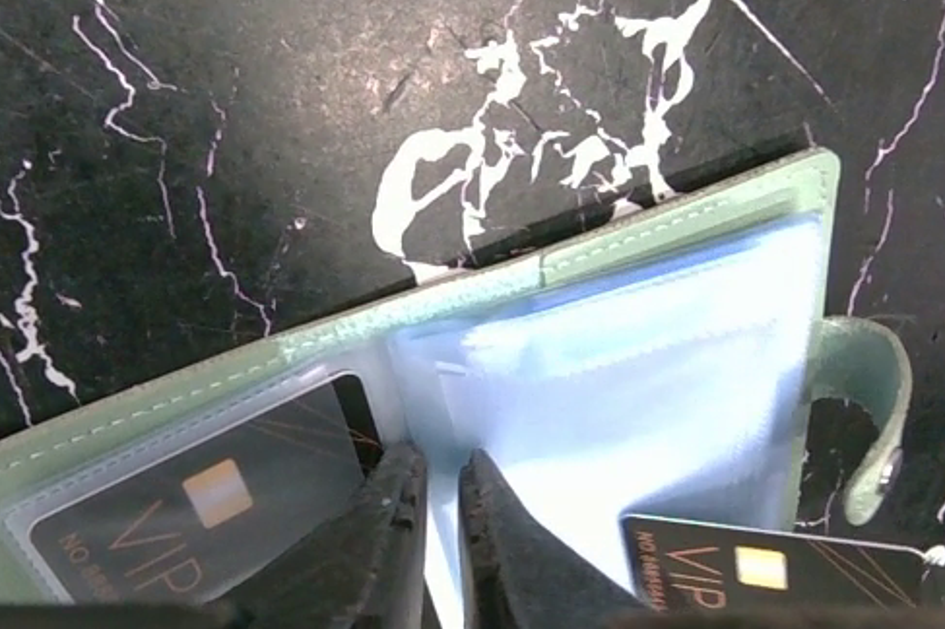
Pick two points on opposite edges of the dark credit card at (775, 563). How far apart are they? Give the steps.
Real span ≈ 5.3 cm
Opposite edges: (631, 563), (924, 563)
Span in pixels = 924 − 631 = 293 px
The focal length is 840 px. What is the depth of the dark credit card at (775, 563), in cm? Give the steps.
Depth = focal length × real span / span in pixels = 840 × 5.3 / 293 = 15.2 cm
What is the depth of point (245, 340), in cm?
12.7
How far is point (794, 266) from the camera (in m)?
0.149
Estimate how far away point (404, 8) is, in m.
0.110
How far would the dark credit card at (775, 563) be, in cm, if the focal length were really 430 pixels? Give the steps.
Depth = focal length × real span / span in pixels = 430 × 5.3 / 293 = 7.8 cm
